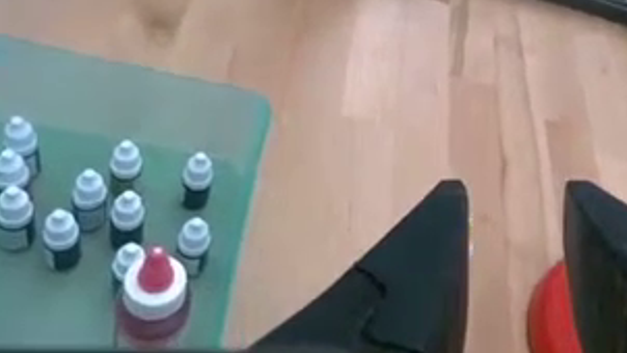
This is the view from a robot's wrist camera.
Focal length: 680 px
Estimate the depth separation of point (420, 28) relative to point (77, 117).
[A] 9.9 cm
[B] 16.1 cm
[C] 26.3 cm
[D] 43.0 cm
B

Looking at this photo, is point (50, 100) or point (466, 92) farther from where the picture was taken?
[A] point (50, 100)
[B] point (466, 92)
B

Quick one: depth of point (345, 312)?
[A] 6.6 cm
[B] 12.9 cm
A

